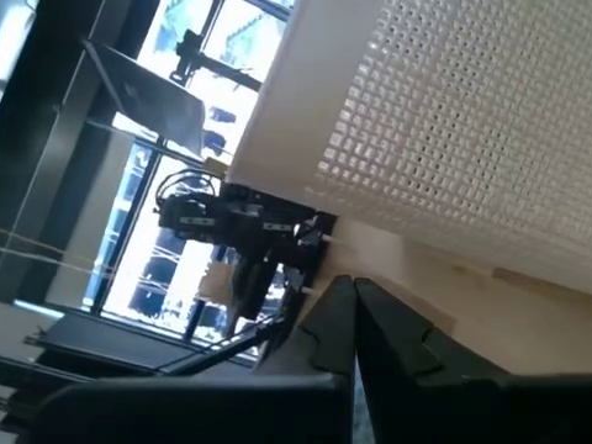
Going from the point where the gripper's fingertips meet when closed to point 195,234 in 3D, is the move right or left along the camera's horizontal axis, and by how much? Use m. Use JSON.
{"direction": "left", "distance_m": 0.170}

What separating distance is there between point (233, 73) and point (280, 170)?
147.5 centimetres

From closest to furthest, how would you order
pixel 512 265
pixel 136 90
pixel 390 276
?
1. pixel 512 265
2. pixel 390 276
3. pixel 136 90

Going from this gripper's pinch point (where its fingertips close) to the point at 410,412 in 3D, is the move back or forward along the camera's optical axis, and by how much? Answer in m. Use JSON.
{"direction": "back", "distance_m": 0.048}

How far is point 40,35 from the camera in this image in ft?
10.365

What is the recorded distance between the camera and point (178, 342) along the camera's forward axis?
3688 mm

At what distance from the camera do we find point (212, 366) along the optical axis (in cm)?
76.7

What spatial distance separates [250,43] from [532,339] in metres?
3.744

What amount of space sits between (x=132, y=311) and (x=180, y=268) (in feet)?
1.863

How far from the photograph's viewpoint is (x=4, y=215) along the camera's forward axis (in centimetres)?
326.1

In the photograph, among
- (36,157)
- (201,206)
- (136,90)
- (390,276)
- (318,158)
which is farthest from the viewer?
(36,157)

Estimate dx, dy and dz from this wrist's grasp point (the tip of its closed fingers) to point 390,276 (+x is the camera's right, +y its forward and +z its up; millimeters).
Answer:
(95, 361, -46)

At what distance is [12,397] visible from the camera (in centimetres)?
233.7

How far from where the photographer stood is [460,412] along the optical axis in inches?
1.71

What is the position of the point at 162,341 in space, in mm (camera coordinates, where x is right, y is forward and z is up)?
(-1065, 3274, -952)

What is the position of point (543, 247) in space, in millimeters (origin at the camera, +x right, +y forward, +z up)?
(104, 162, -11)

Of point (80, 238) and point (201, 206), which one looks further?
point (80, 238)

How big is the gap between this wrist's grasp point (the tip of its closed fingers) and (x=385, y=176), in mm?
51

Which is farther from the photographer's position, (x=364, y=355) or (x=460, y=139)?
(x=460, y=139)

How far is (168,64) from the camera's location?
3.485 meters

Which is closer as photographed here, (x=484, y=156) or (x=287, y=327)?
(x=484, y=156)

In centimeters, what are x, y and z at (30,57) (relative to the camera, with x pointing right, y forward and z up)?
(-202.3, 316.5, 125.7)

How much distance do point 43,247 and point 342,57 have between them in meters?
3.904

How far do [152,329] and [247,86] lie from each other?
2.848 m

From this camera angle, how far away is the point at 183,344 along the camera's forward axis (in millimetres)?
3670

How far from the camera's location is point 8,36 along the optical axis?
2.933 meters

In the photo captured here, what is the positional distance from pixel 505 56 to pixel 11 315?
382.5cm
